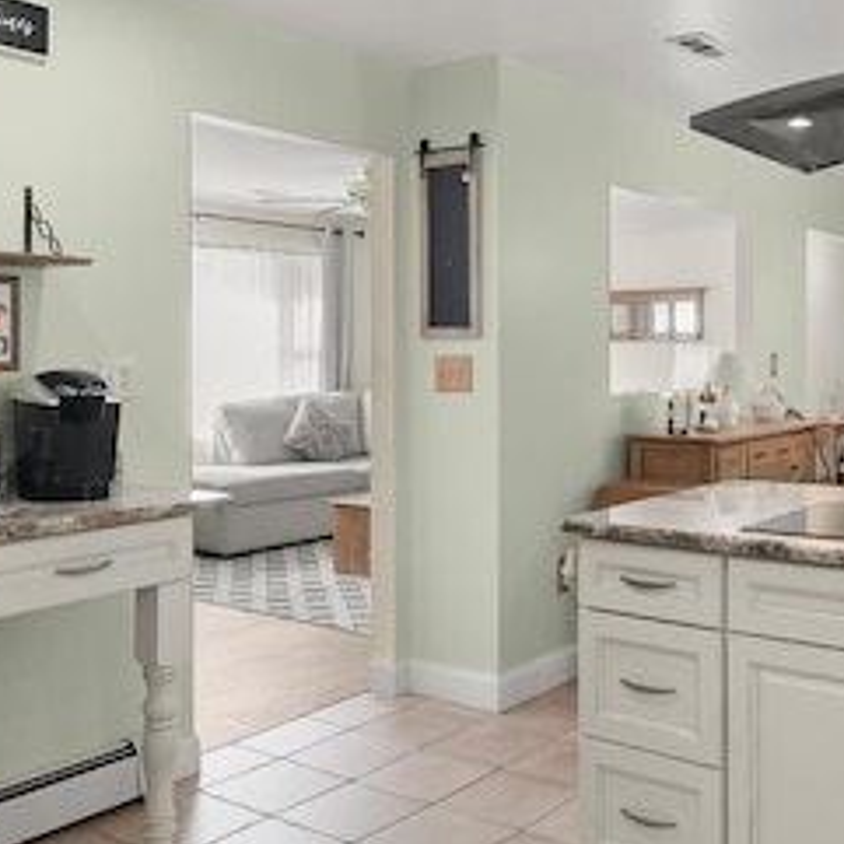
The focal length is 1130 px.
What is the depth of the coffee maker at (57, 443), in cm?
280.3
